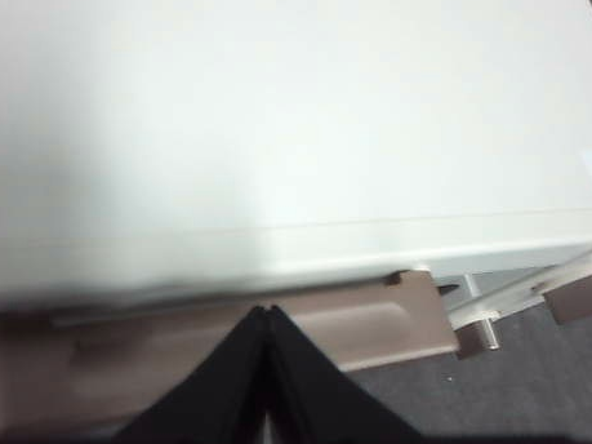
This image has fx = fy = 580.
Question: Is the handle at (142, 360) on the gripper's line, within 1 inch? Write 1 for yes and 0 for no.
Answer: 0

